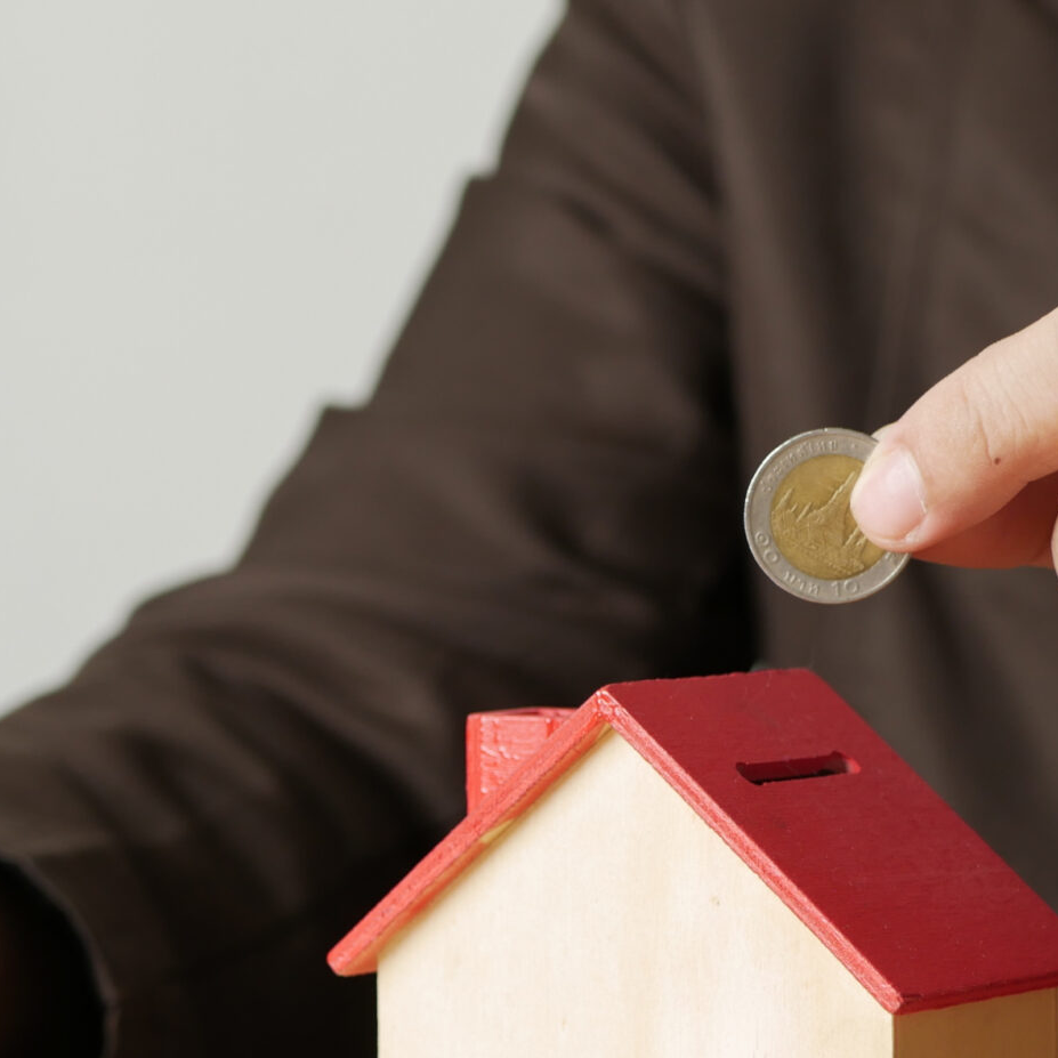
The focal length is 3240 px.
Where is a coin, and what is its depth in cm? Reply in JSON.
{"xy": [816, 518], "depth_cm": 50.1}
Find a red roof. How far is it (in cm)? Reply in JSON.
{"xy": [796, 839], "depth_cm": 46.3}
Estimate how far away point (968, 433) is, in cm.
46.8
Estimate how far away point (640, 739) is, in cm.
46.5
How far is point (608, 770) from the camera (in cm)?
47.2
